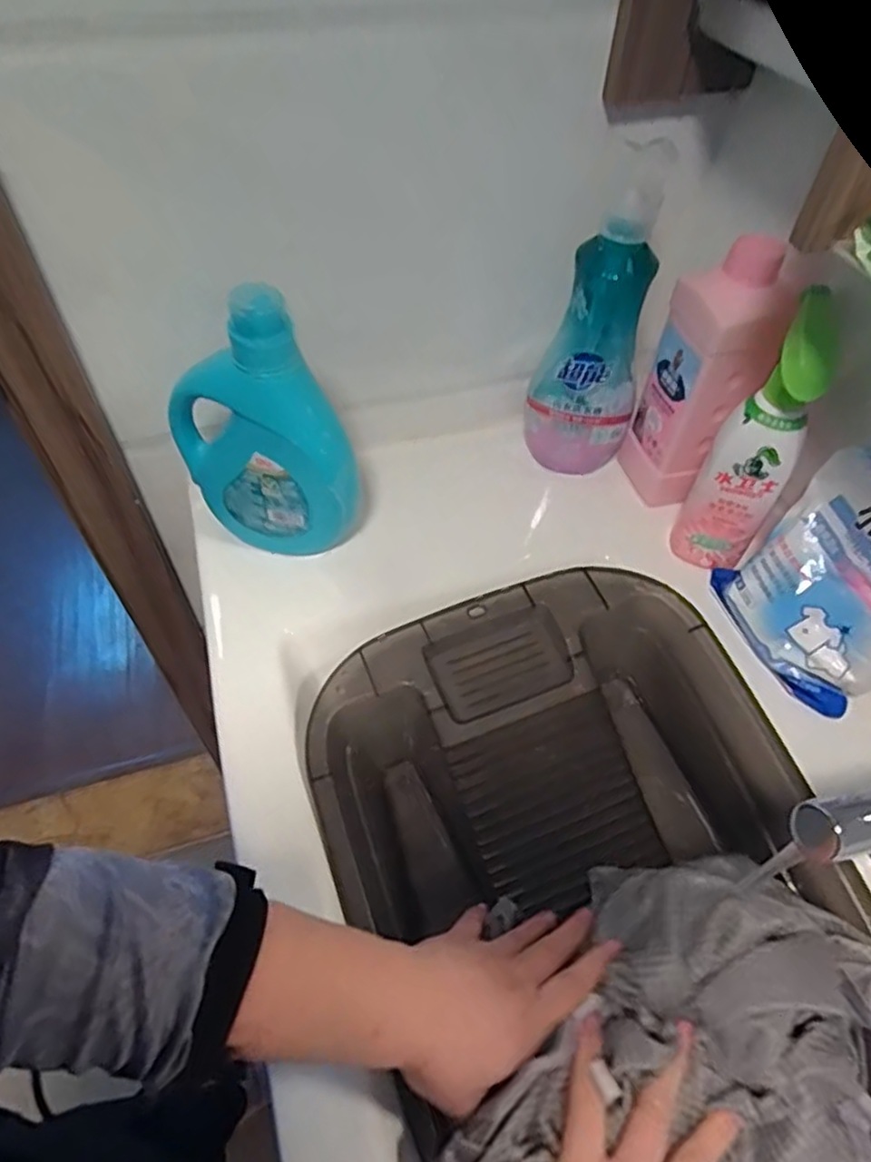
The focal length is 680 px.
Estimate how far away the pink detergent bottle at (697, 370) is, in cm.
59.8
